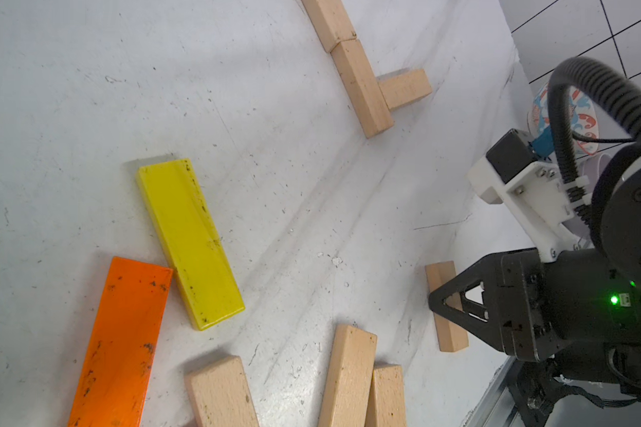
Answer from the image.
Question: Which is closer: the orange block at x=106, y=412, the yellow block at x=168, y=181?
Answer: The orange block.

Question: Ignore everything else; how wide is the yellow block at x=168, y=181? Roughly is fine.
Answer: About 30 mm.

